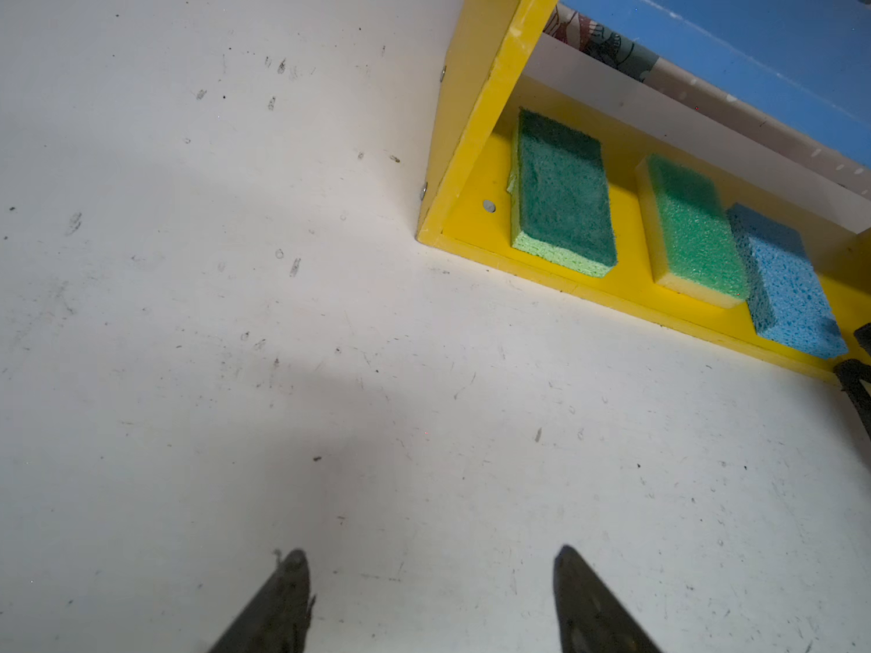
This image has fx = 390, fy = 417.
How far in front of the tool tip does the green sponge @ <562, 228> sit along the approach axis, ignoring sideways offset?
About 0.189 m.

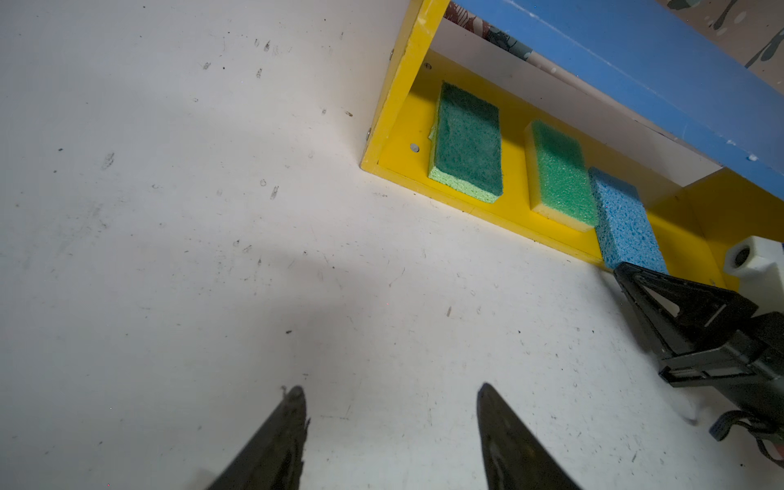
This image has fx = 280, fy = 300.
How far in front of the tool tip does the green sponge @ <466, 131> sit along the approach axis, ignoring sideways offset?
About 0.220 m.

